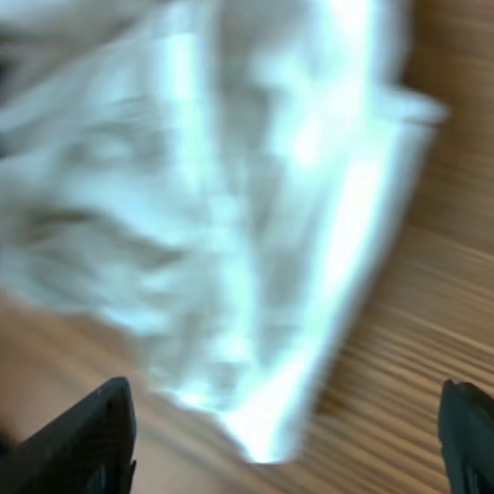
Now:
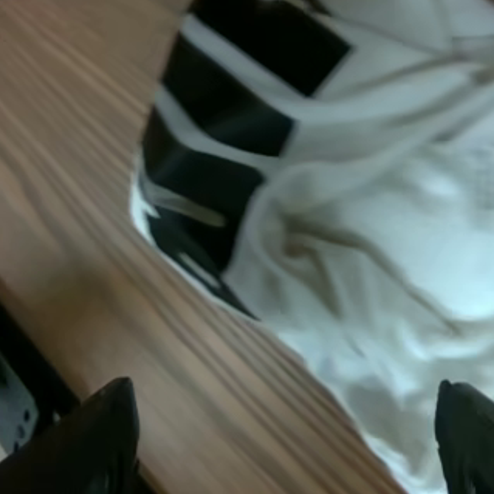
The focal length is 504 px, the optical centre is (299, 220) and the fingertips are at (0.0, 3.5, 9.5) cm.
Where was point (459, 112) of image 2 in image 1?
[93, 86]
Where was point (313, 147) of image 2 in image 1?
[21, 145]
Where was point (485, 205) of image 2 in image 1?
[149, 153]
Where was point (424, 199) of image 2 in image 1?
[102, 163]
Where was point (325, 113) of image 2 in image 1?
[13, 116]
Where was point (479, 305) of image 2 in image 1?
[172, 234]
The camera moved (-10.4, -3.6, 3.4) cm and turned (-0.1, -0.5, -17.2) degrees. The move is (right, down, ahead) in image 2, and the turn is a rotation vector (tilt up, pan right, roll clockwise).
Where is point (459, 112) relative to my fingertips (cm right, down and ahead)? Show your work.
In image 1: (93, 86)
Lens distortion: small
With the camera's turn undone = (93, 86) rotated by (0.1, 0.5, 17.2) degrees = (147, 31)
Disparity in x = 147 - 459 = -312 px
Pixels from centre = 147 - 299 = -152 px
Depth = (focal length * move right - pixels from centre * move ahead) / disparity = (504 * (-10.4) - (-152) * 3.4) / (-312) = (-5241.6 - (-516.8)) / (-312) = -4724.8 / (-312) = 15.1 cm
Right of the camera = (x - centre x) * depth / focal length = (459 - 299) * 15.1 / 504 = 4.8 cm
Down from the camera = (y - centre y) * depth / focal length = (112 - 220) * 15.1 / 504 = -3.2 cm
Offset = (right, down, depth) - fingertips = (4.8, -3.2, 15.1) - (0.0, 3.5, 9.5) = (4.8, -6.7, 5.6) cm
Would the fingertips close on that exact spot? no
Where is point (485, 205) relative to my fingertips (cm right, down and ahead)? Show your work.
In image 1: (149, 153)
Lens distortion: small
With the camera's turn undone = (149, 153) rotated by (0.1, 0.5, 17.2) degrees = (180, 112)
Disparity in x = 180 - 485 = -305 px
Pixels from centre = 180 - 299 = -119 px
Depth = (focal length * move right - pixels from centre * move ahead) / disparity = (504 * (-10.4) - (-119) * 3.4) / (-305) = (-5241.6 - (-404.6)) / (-305) = -4837 / (-305) = 15.9 cm
Right of the camera = (x - centre x) * depth / focal length = (485 - 299) * 15.9 / 504 = 5.9 cm
Down from the camera = (y - centre y) * depth / focal length = (205 - 220) * 15.9 / 504 = -0.5 cm
Offset = (right, down, depth) - fingertips = (5.9, -0.5, 15.9) - (0.0, 3.5, 9.5) = (5.9, -4.0, 6.4) cm
Would the fingertips close on that exact spot? no
